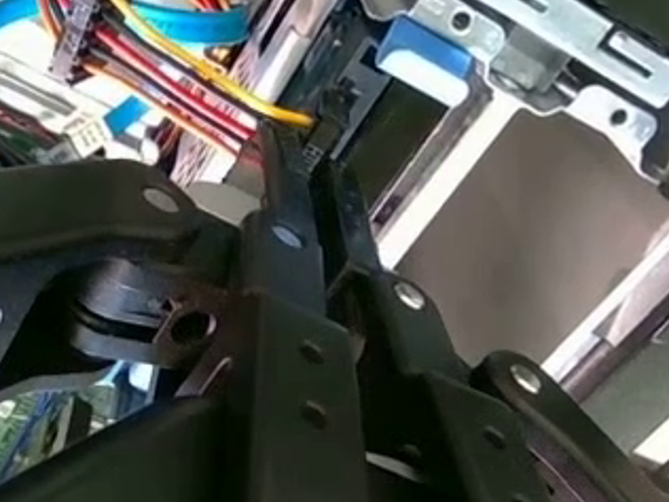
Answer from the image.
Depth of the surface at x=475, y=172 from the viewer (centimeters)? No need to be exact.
It's 29 centimeters away.

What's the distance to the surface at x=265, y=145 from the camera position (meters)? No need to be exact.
Estimated at 0.15 meters.

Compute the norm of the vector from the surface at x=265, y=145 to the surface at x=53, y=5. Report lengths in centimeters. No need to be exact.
approx 5 centimeters

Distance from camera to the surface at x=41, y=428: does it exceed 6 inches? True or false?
true

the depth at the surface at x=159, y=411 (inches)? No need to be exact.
It's about 3 inches away.

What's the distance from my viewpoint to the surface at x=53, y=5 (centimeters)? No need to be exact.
Around 15 centimeters.

